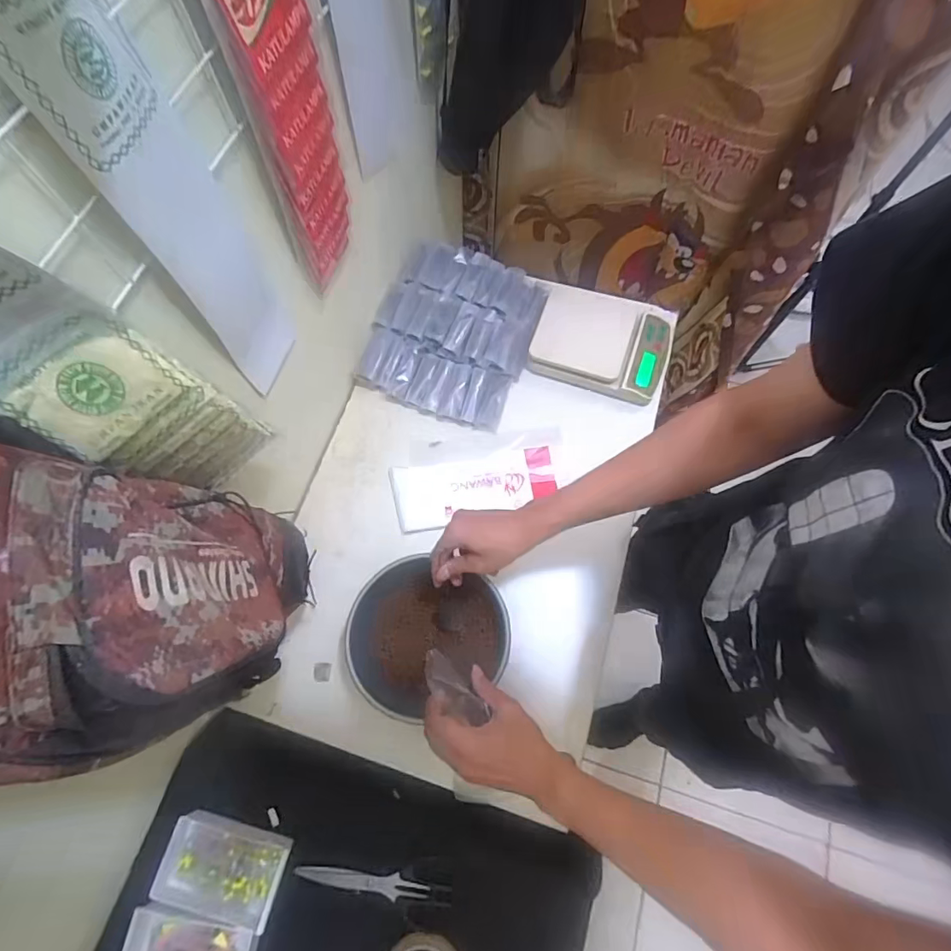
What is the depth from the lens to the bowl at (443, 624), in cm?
66.6
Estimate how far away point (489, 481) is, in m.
0.770
